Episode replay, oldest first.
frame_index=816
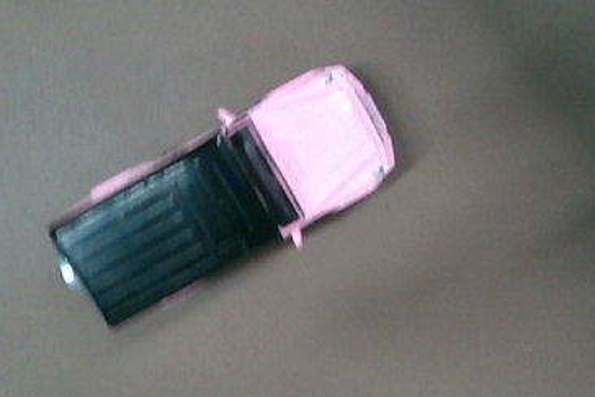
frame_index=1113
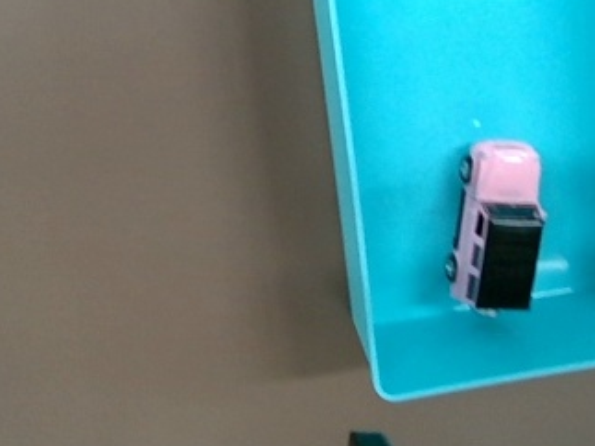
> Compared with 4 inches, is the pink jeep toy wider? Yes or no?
No.
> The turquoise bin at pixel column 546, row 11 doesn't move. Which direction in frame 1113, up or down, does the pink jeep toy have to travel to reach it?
Up.
